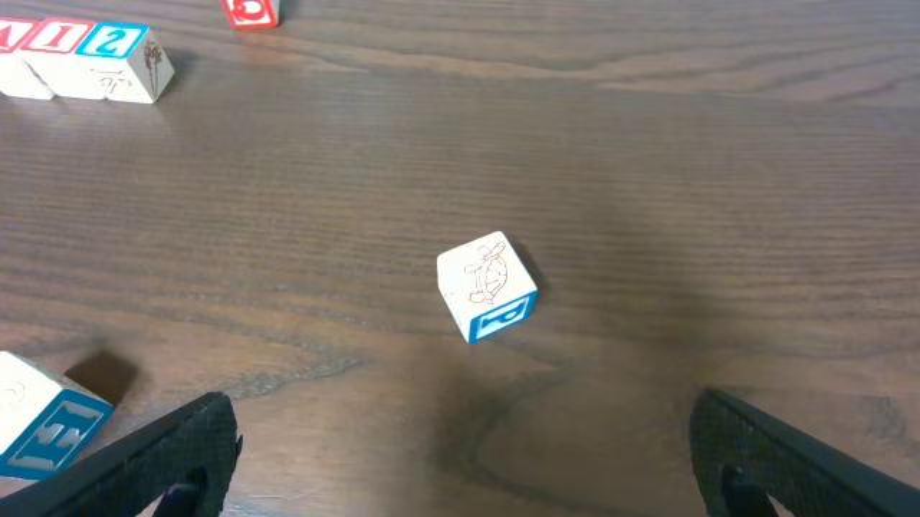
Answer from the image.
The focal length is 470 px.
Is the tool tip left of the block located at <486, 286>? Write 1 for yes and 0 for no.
1

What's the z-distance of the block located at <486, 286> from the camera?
18.0 centimetres.

